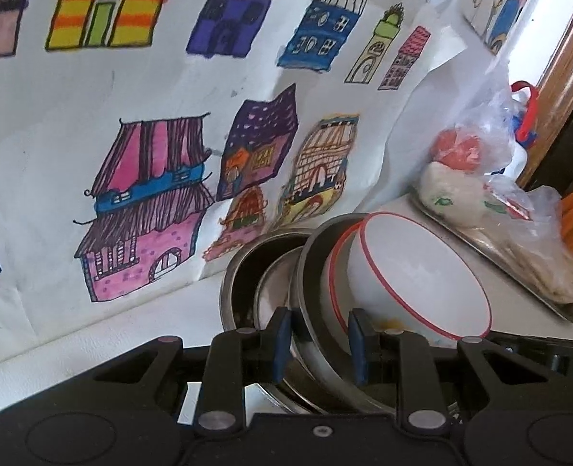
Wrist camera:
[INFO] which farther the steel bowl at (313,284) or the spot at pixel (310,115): the spot at pixel (310,115)
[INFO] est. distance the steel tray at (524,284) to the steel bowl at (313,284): 363 millimeters
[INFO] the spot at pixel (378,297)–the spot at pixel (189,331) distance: 121 millimeters
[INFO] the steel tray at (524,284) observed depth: 379 millimeters
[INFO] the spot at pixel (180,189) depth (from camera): 175 millimeters
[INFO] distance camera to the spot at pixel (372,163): 330 millimeters
